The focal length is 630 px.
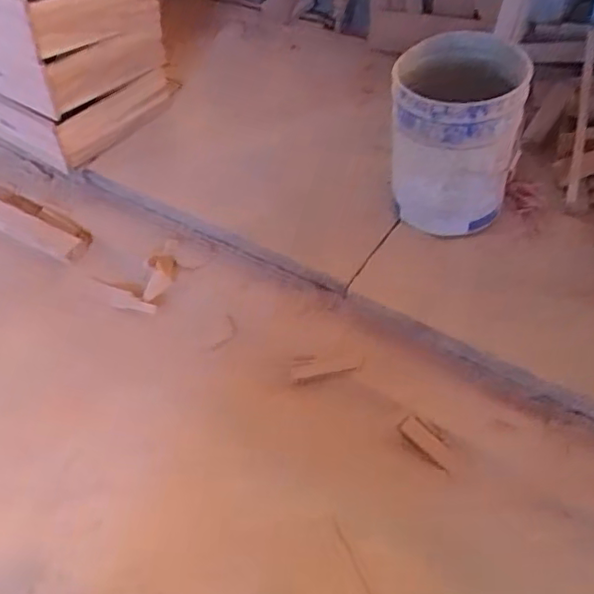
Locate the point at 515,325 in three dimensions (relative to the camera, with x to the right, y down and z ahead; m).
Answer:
(0.538, 0.070, 1.558)

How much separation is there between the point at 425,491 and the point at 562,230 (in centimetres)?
71.3

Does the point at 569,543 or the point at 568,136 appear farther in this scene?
the point at 568,136

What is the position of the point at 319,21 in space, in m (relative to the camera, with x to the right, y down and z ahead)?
(0.089, -1.090, 2.505)

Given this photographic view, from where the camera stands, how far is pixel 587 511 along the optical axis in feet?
4.184

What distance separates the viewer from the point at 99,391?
1.440 metres

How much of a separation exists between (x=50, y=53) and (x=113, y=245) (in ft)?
1.839

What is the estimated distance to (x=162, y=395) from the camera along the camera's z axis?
1414 millimetres

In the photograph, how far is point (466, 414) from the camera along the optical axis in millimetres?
1326

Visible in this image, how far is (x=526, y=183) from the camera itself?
59.95 inches

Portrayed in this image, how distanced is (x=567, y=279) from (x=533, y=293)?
84 millimetres

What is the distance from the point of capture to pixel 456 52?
4.666 ft

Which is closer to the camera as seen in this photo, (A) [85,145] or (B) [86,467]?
(B) [86,467]

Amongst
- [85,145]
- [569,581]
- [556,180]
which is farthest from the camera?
[85,145]

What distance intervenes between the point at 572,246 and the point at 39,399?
1.299 meters

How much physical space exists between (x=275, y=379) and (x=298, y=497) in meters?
0.265

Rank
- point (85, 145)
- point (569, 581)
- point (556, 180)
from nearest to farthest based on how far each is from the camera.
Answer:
point (569, 581)
point (556, 180)
point (85, 145)

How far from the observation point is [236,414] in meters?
1.381

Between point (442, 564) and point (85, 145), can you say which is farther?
point (85, 145)

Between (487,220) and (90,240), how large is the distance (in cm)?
106.5

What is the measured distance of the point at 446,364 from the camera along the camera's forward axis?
137.4cm

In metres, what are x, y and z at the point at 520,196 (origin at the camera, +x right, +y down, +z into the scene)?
(0.540, -0.243, 1.531)

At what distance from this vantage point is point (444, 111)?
4.179 feet
